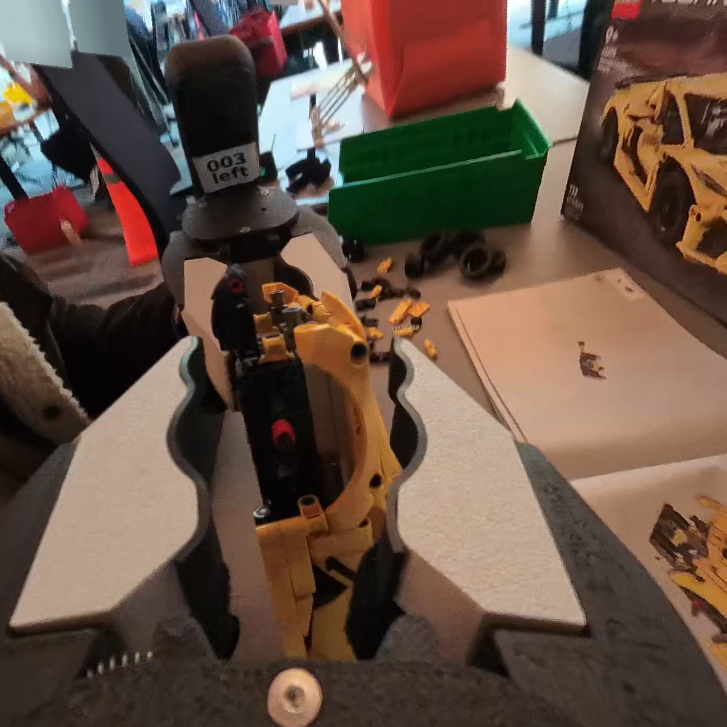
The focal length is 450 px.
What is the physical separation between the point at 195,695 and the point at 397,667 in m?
0.02

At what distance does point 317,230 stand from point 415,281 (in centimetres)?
35.9

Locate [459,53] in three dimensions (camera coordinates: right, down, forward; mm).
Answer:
(190, -670, 1066)

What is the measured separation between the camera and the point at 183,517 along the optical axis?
2.78 inches

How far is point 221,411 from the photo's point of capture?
47.9 centimetres

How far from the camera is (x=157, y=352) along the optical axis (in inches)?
15.92

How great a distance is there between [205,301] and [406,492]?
18.2 centimetres

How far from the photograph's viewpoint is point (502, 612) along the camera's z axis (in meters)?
0.06

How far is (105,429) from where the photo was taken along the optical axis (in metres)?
0.09

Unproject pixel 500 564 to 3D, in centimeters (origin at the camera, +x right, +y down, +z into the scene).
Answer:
(2.0, 3.1, 7.0)

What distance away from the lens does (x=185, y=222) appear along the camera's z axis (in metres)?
0.27

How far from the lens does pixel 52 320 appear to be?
1.332ft

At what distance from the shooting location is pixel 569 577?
2.73 inches

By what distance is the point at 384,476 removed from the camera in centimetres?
16.0

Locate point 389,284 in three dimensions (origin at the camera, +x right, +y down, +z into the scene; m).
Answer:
(0.025, -0.102, 0.617)

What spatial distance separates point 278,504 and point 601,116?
60.0 centimetres

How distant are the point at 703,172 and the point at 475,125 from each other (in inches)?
15.66
